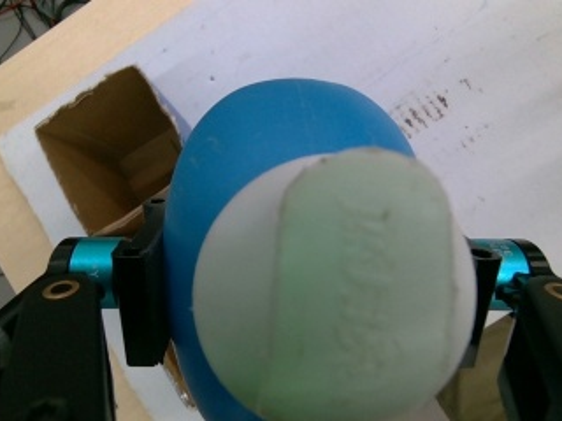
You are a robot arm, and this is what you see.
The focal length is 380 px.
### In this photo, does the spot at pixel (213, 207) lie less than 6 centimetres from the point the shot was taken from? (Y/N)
N

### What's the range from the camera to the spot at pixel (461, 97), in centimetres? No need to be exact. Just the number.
44

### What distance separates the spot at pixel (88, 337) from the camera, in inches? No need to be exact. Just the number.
2

